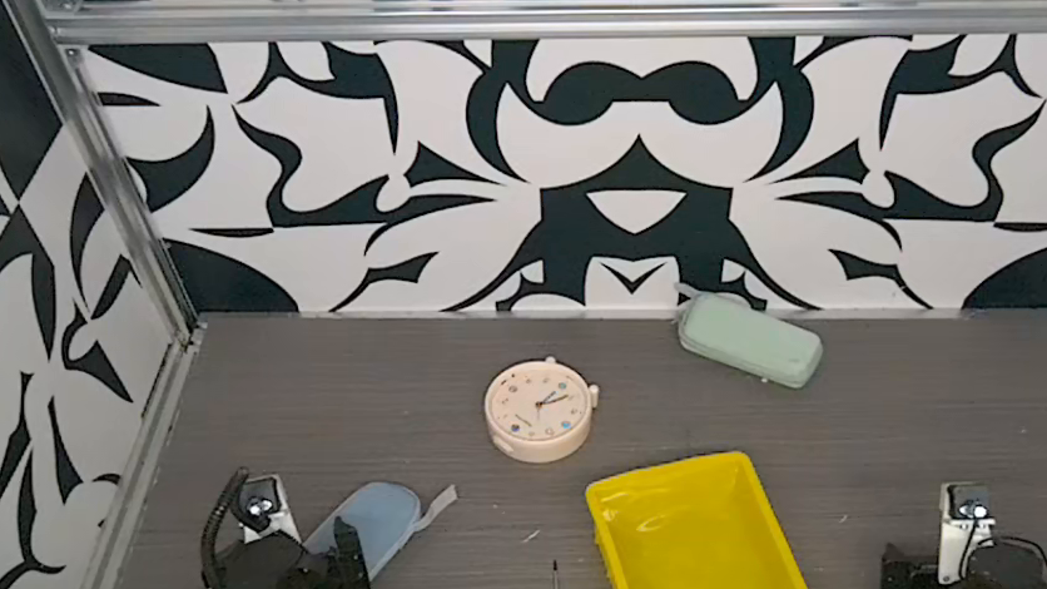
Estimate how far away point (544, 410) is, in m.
1.109
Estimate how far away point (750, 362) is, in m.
1.172
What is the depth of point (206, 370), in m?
1.218
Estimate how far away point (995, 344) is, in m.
1.227
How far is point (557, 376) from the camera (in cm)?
113.7
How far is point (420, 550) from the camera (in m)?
1.017
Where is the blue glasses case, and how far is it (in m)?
(385, 515), 1.018 m
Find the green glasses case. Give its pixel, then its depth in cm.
(723, 330), 119.3 cm
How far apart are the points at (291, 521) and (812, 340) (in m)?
0.655
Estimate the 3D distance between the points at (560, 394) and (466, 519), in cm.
19.0
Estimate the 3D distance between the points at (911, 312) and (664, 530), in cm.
50.1
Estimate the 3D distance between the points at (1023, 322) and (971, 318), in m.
0.066
